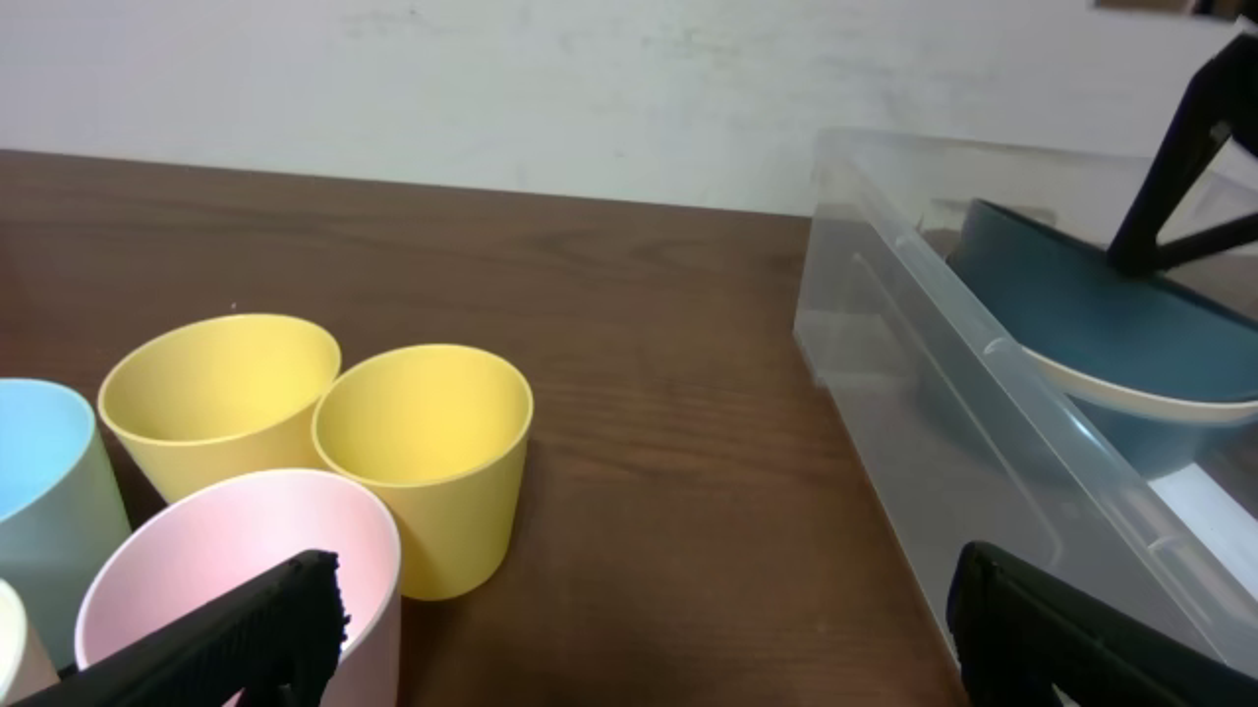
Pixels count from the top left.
the yellow cup at [425, 413] len: 4 inches
the yellow cup at [425, 413] distance from viewpoint: 11 inches
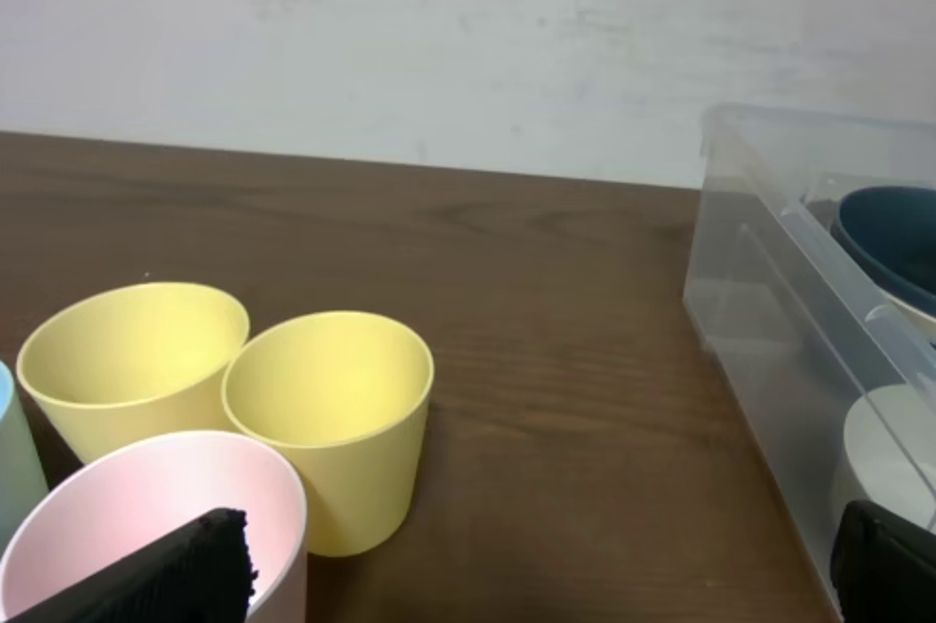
the yellow cup at [330, 377] distance from viewpoint: 11 inches
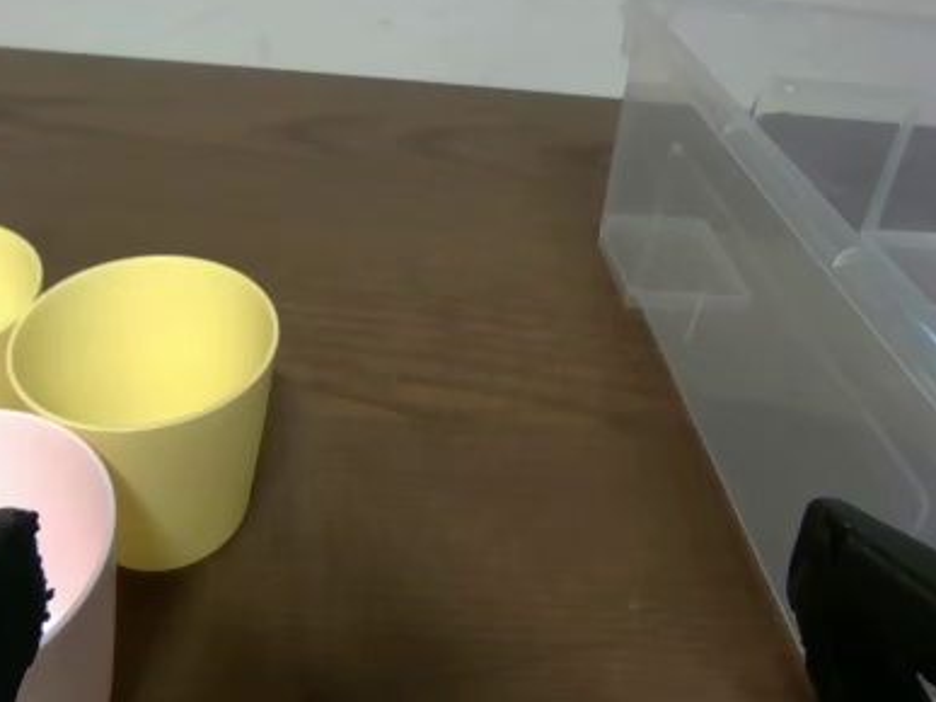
the yellow cup at [146, 340] distance from viewpoint: 11 inches
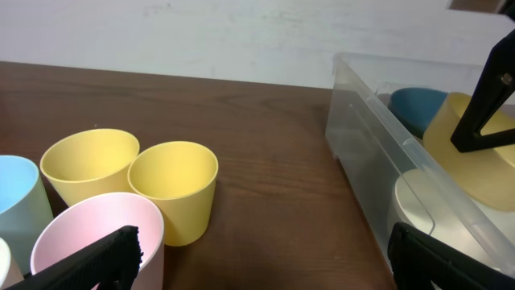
the yellow cup at [174, 169] distance from viewpoint: 11 inches
